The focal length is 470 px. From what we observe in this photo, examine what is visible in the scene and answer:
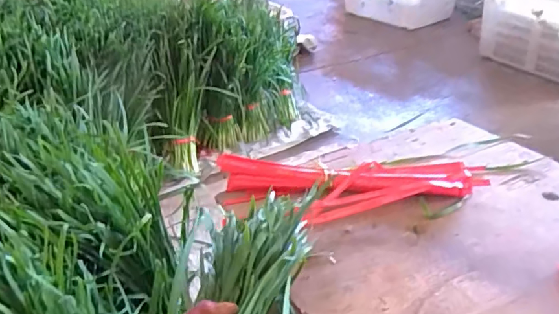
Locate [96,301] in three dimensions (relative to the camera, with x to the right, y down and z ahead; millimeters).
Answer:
(-250, 196, 652)

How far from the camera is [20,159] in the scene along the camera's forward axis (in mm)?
749

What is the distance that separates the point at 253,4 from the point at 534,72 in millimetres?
1295

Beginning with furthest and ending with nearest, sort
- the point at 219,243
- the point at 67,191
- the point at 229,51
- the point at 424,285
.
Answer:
the point at 229,51, the point at 67,191, the point at 424,285, the point at 219,243

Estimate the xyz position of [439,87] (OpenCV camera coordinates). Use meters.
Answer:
(0.734, -0.323, 2.123)

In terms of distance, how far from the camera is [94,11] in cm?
144.4

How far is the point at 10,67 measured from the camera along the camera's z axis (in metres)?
1.184

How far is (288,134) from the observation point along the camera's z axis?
170.4cm

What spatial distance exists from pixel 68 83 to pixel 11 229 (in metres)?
0.714

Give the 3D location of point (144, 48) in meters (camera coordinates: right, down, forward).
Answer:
(-0.400, -0.324, 1.371)

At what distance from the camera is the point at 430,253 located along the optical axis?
59.2 cm

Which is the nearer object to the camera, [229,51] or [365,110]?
[229,51]

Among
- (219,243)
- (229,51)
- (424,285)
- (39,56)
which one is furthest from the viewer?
(229,51)

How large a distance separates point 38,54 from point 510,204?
1.169 m

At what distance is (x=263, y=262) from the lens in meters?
0.406

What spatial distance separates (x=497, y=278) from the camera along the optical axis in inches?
21.79

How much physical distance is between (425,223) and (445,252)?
0.187 ft

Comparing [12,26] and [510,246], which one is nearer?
[510,246]

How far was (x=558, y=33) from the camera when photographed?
1953 millimetres

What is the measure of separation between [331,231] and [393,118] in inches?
51.39

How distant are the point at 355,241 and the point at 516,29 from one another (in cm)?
200.4

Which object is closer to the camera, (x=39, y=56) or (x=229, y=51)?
(x=39, y=56)

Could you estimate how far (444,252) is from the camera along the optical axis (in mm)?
593
